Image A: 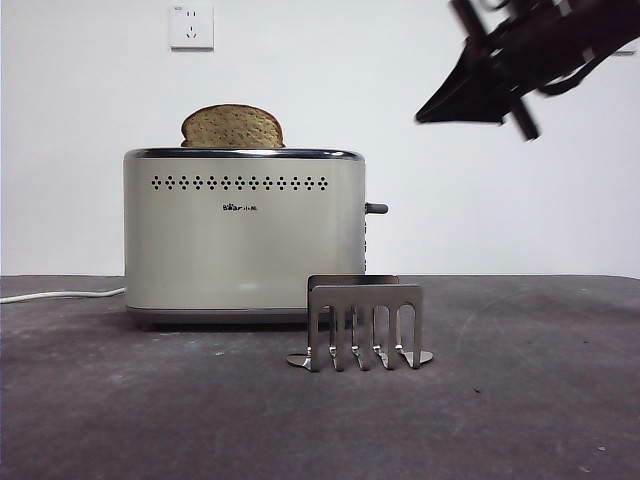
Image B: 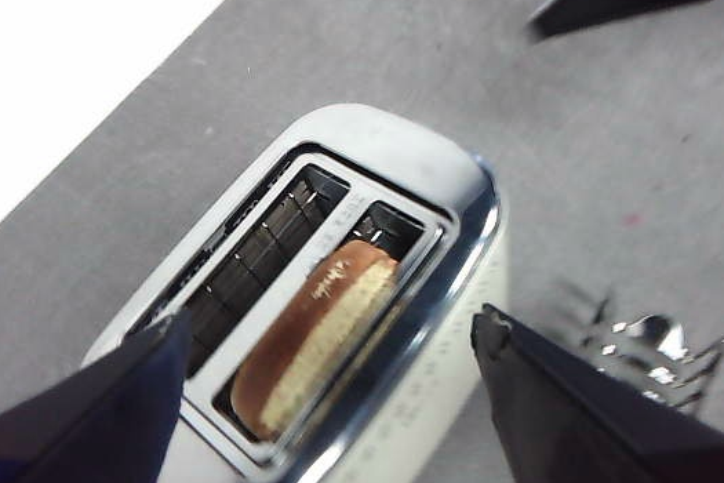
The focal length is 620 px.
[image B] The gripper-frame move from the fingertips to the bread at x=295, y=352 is 2 cm left, 11 cm down and 16 cm forward.
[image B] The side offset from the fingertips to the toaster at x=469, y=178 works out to 7 cm right.
